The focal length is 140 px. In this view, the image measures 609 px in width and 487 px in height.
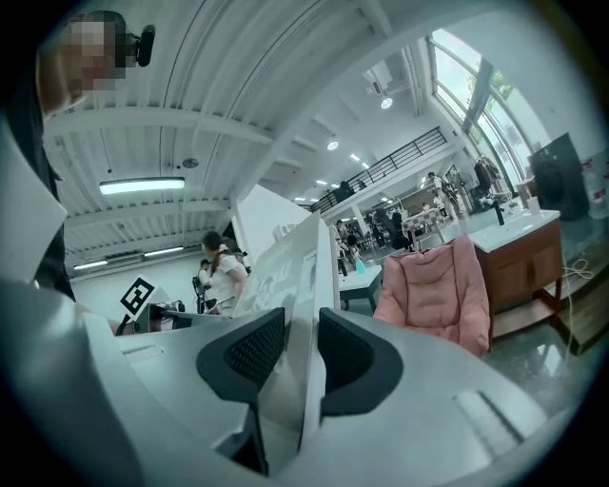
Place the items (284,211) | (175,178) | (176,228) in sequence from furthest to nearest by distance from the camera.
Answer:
(284,211), (176,228), (175,178)

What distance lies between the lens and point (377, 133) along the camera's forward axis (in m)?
5.112

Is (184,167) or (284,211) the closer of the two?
(184,167)

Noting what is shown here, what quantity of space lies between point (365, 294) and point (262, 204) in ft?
12.047

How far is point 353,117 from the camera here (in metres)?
5.087

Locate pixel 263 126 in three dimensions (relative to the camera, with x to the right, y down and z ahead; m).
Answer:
(-0.529, -1.496, 1.599)

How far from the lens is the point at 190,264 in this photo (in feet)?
13.686

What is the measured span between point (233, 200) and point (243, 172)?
0.671m

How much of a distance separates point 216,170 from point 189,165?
79.2cm

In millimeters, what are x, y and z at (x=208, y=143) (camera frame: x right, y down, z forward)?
(-1223, -1250, 1471)

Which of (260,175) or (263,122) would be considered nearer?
(263,122)

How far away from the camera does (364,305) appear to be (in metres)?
1.197

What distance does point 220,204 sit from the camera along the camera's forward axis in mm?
2834

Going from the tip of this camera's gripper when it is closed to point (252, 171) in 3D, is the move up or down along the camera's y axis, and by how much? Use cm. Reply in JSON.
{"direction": "up", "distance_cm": 113.6}

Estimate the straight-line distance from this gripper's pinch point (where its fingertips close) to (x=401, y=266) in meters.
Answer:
1.111

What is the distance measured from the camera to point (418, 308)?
0.729 meters

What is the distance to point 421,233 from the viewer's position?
1.939 meters

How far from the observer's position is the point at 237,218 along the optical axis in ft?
8.754

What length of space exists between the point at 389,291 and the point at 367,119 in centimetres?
750.8

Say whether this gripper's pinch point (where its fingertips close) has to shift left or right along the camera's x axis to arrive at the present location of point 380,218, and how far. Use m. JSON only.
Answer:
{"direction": "right", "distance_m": 1.382}

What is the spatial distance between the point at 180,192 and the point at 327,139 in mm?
6781

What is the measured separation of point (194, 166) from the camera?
53.18 inches

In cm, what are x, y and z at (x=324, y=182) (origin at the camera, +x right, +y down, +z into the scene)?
(124.8, -320.8, 774.6)

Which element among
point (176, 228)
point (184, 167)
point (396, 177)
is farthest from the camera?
point (396, 177)

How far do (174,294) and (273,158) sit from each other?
5005 millimetres

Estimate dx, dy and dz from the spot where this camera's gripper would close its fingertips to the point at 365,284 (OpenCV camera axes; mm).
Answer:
(444, 266, 819)

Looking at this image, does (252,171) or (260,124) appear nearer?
(260,124)
